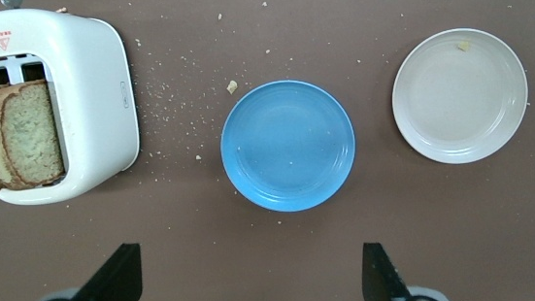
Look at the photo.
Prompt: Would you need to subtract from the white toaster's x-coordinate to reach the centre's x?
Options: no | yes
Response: no

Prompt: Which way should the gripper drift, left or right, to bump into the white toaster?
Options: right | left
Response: left

